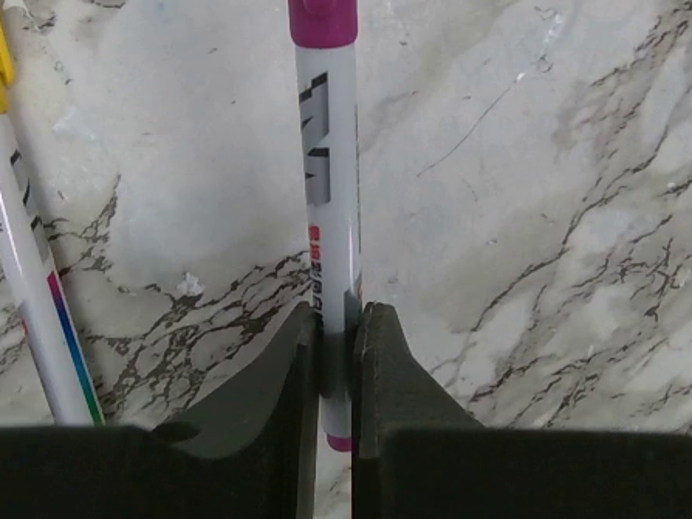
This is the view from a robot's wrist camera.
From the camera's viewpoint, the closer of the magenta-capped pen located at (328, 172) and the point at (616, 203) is the magenta-capped pen located at (328, 172).
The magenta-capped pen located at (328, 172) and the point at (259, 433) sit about 2 inches from each other.
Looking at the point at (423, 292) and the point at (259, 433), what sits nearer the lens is the point at (259, 433).
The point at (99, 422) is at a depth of 6 inches.
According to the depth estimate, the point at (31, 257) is 5 inches from the camera.
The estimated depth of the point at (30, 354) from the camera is 6 inches.
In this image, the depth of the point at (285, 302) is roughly 6 inches.
